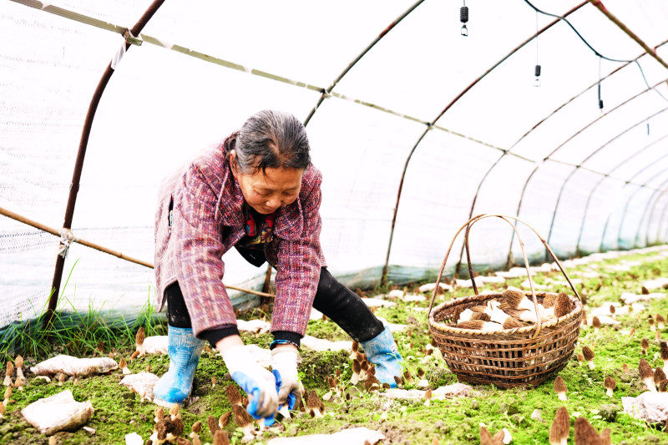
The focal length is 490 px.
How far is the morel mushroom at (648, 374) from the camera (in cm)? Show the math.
Edges: (644, 358), (648, 389)
Actual size ≈ 15.7 cm
Size in the image = √((648 − 644)² + (389 − 358)²) = 31 px
Distance = focal length × actual size / size in the image = 490 × 15.7 / 31 = 248.2 cm
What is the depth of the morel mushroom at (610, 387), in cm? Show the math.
Edges: (609, 376), (609, 397)
Actual size ≈ 10.7 cm
Size in the image = 397 − 376 = 21 px
Distance = focal length × actual size / size in the image = 490 × 10.7 / 21 = 249.7 cm
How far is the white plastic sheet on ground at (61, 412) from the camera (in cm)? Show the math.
Edges: (29, 423), (90, 401)
Actual size ≈ 28.5 cm
Size in the image = √((90 − 29)² + (423 − 401)²) = 65 px
Distance = focal length × actual size / size in the image = 490 × 28.5 / 65 = 214.8 cm
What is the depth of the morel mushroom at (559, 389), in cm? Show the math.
Edges: (555, 377), (566, 400)
Actual size ≈ 11.8 cm
Size in the image = √((566 − 555)² + (400 − 377)²) = 25 px
Distance = focal length × actual size / size in the image = 490 × 11.8 / 25 = 231.3 cm
